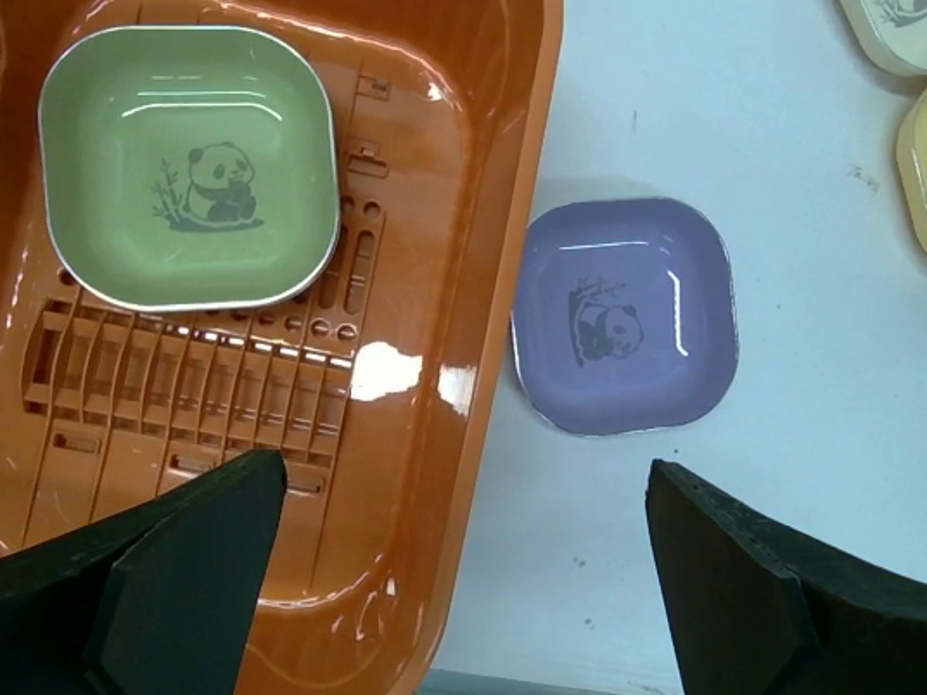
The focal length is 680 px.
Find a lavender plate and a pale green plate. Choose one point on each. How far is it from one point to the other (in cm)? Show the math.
Lavender plate: pixel (623, 331), depth ≈ 45.0 cm
Pale green plate: pixel (189, 170), depth ≈ 36.7 cm
Gap in the image plane ≈ 26.4 cm
Depth gap = 45.0 - 36.7 = 8.3 cm
Distance = √(gap in the image plane² + depth gap²) = √(26.4² + 8.3²) = 27.7 cm
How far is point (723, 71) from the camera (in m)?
0.464
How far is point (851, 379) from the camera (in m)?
0.477
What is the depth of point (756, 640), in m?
0.087
